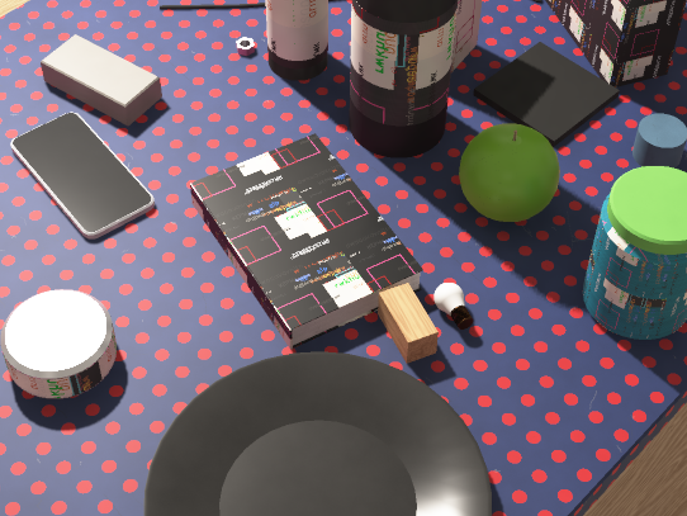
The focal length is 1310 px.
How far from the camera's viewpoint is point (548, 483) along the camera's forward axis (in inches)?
37.71

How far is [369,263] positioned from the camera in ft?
3.46

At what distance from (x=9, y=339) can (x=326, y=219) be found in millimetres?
273

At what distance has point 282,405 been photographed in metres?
0.99

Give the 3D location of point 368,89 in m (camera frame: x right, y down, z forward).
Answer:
(0.021, -0.144, 1.119)

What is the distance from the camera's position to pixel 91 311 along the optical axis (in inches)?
39.76

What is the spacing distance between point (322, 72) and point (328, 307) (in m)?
0.30

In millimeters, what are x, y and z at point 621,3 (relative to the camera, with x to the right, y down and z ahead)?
(246, -226, 1159)

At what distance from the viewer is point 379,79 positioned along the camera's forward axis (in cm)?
110.1

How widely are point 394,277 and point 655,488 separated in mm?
851

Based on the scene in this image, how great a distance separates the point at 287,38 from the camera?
46.97 inches

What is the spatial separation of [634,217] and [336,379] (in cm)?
25.3

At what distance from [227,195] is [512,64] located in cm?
32.0

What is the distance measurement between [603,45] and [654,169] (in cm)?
25.1

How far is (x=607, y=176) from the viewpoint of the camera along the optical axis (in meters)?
1.16

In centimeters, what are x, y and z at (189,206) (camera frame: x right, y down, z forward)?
(-13.3, -4.5, 112.8)

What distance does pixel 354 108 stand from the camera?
1.16 meters

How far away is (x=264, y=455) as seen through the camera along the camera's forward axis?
965 millimetres
